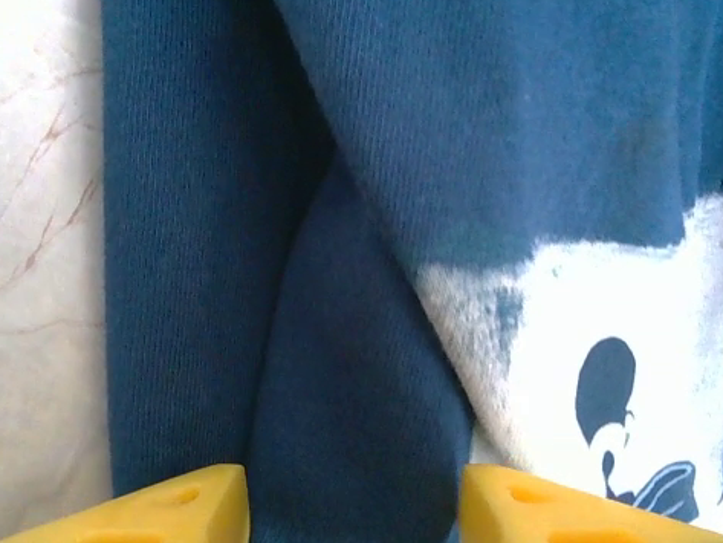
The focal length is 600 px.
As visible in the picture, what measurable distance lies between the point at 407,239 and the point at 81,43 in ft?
0.18

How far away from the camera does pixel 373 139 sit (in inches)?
3.33

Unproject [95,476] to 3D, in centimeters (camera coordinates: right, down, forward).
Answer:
(-4.1, 3.2, 9.1)

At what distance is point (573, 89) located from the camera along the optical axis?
0.435 feet

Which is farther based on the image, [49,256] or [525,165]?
[525,165]

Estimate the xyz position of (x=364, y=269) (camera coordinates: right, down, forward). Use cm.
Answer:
(0.0, 0.0, 9.1)

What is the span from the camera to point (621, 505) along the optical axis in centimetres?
7.5

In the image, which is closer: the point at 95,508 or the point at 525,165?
the point at 95,508

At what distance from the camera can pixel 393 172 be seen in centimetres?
8.6

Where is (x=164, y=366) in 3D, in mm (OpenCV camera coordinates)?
(-30, 14, 91)

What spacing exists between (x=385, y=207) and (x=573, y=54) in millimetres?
72

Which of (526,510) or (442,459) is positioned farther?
(442,459)

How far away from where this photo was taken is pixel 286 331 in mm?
97

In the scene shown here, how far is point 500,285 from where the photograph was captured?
102mm

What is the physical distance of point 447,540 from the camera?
100 millimetres

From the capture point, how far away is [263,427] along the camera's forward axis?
97 mm

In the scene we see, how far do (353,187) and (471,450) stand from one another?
0.163ft

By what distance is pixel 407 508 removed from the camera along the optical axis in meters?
0.10

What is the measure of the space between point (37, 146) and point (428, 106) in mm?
56
